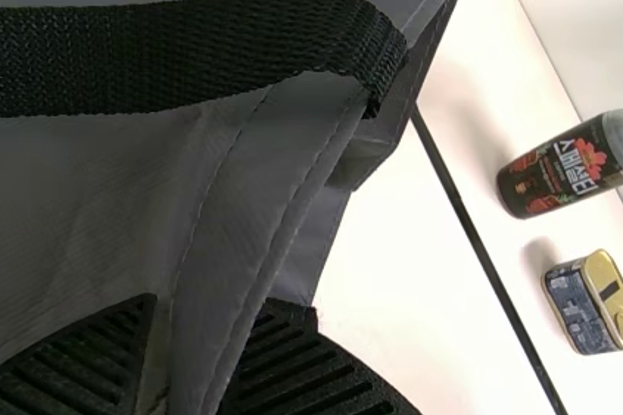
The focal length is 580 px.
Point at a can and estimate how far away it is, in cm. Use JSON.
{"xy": [588, 293], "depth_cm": 54.9}
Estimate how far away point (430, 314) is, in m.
0.492
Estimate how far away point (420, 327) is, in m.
0.481
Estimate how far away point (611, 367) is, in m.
0.599
